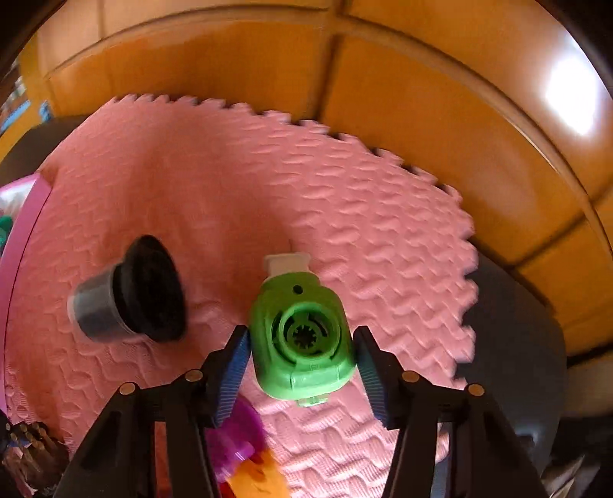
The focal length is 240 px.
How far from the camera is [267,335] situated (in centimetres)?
9.9

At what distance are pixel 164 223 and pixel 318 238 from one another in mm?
117

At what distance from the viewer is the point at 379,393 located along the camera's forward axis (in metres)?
0.07

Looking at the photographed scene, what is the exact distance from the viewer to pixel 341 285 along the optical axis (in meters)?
0.16

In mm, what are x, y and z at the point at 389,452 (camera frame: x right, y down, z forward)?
(59, 125, 115)

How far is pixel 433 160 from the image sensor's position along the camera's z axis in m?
0.22

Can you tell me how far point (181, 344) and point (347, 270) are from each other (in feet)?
0.40

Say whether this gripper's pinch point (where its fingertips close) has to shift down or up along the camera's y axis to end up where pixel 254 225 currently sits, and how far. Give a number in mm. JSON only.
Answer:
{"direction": "up", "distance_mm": 67}

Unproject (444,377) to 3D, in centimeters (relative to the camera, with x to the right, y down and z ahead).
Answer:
(11.0, 8.4, 14.3)

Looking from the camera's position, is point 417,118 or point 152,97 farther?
point 152,97

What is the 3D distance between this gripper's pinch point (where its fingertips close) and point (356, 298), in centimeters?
4.8

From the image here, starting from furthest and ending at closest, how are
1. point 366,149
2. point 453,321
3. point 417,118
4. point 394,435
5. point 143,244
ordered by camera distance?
point 366,149, point 417,118, point 453,321, point 394,435, point 143,244

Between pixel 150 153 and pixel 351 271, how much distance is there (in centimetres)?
22.0

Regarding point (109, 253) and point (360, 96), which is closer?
point (109, 253)

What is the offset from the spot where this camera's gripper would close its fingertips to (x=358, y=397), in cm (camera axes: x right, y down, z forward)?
(3.5, 4.6, 0.1)

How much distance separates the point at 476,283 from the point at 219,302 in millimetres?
241

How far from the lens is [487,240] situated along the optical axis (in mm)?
268

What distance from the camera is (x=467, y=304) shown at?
17.3cm

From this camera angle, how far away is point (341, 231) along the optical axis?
17.6cm

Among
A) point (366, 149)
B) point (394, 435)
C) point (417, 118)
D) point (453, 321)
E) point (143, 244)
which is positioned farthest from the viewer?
point (366, 149)

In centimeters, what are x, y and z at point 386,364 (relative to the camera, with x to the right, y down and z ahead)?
(3.3, 3.8, 8.3)

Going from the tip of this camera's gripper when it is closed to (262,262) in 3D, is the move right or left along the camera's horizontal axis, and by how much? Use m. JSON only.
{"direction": "left", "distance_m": 0.027}

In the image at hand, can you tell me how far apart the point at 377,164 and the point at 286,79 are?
139 millimetres

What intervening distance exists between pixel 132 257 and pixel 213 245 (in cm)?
6.9

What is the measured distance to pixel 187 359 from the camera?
0.12 meters

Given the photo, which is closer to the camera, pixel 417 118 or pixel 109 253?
pixel 109 253

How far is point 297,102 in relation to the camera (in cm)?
21.8
